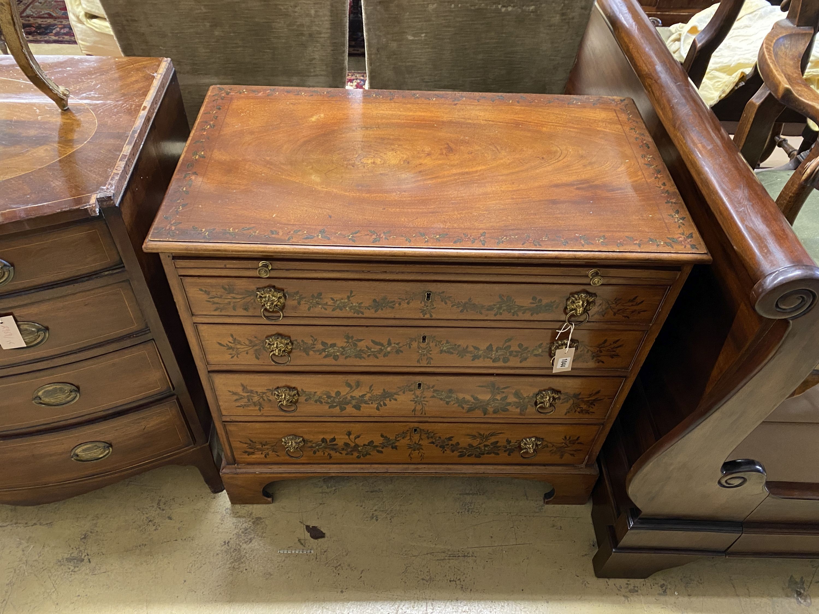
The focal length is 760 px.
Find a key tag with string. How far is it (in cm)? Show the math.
Pixel: (564, 352)
Edge pixels: (560, 372), (567, 318)
Size in the image = sqrt((567 - 560)**2 + (372 - 318)**2) = 54 px
Actual size ~ 9.4 cm
Distance from the camera = focal length * actual size / size in the image = 760 * 9.4 / 54 = 132.3 cm
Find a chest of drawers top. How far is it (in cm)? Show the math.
Pixel: (423, 180)
Edge pixels: (178, 172), (677, 192)
Size in the image = sqrt((677 - 178)**2 + (192 - 172)**2) = 499 px
Actual size ~ 82.9 cm
Distance from the camera = focal length * actual size / size in the image = 760 * 82.9 / 499 = 126.3 cm
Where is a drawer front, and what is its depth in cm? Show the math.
Pixel: (415, 300)
Edge pixels: (186, 293), (658, 303)
Size in the image = sqrt((658 - 186)**2 + (303 - 293)**2) = 472 px
Actual size ~ 76.9 cm
Distance from the camera = focal length * actual size / size in the image = 760 * 76.9 / 472 = 123.8 cm
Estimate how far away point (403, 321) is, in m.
1.277
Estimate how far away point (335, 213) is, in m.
1.195
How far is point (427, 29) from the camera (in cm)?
172.1
